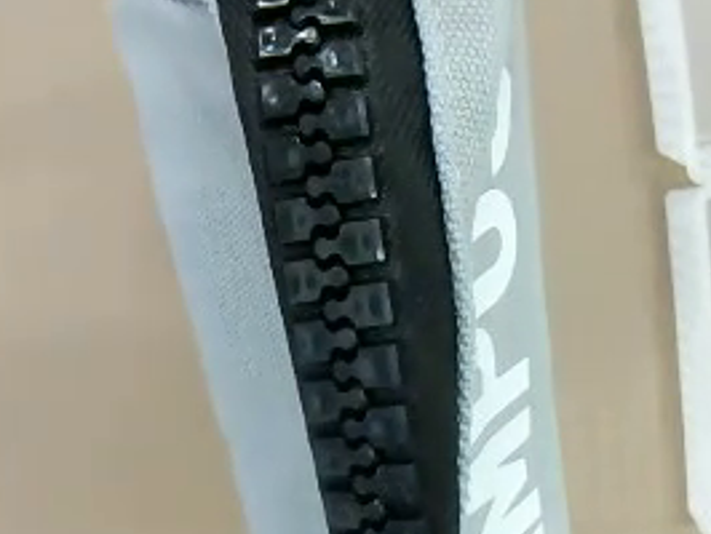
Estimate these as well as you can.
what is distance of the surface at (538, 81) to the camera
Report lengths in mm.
about 494 mm
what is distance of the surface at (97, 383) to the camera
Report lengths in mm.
about 510 mm
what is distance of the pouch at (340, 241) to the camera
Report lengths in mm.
about 117 mm
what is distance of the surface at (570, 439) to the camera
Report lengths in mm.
about 527 mm
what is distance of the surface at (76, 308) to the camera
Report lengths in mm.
about 503 mm
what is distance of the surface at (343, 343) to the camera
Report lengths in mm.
about 119 mm
